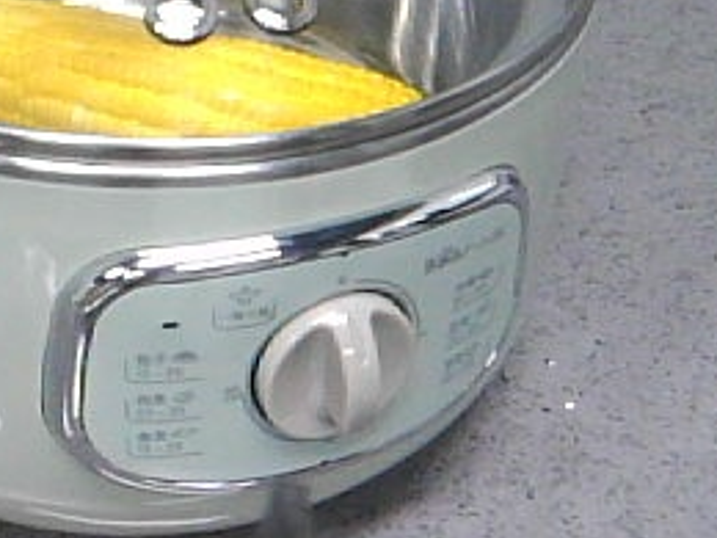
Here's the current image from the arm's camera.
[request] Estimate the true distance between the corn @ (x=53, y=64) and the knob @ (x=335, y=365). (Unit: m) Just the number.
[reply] 0.14
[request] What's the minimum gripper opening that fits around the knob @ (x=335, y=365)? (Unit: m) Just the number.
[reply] 0.04
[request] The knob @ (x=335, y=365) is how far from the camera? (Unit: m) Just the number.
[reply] 0.29
